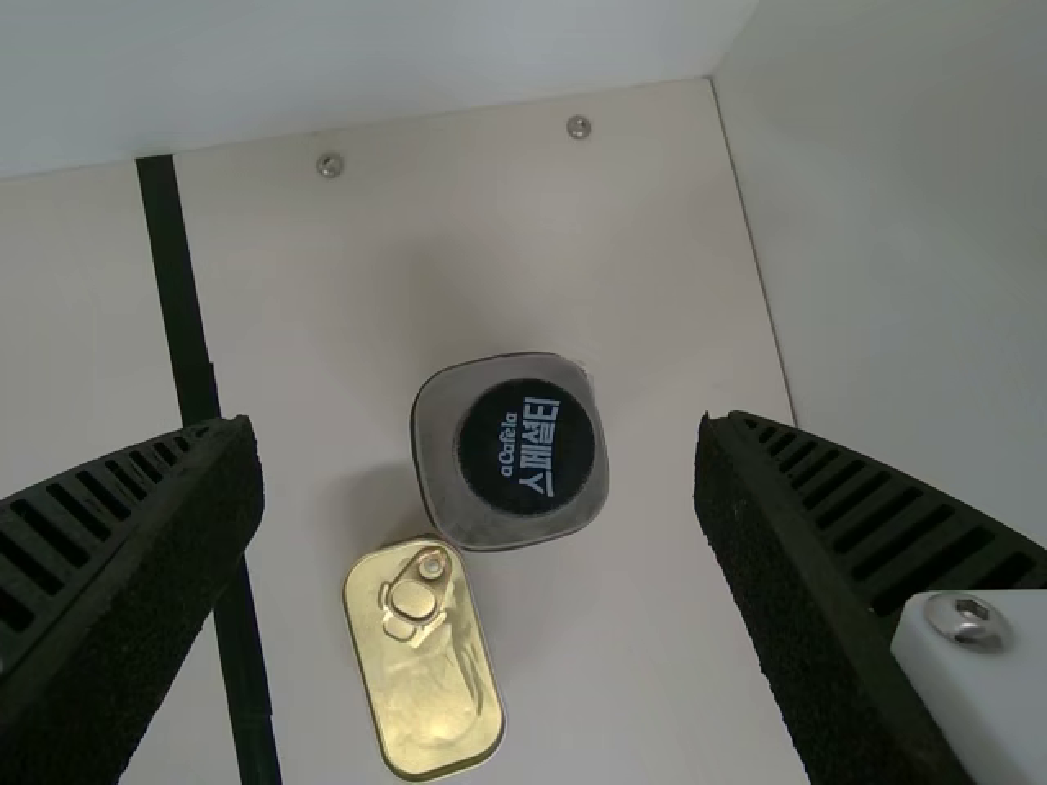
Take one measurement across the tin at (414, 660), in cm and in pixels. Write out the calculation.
True span ≈ 5.4 cm
Edges: (362, 674), (484, 643)
Apparent span = √((484 − 362)² + (674 − 643)²) = 126 px
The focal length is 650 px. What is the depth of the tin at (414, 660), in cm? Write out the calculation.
Depth = focal length × true span / apparent span = 650 × 5.4 / 126 = 27.9 cm
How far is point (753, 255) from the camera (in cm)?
36.4
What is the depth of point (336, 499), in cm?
32.6
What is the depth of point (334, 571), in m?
0.322
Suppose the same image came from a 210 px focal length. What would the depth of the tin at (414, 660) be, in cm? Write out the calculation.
Depth = focal length × true span / apparent span = 210 × 5.4 / 126 = 9.0 cm
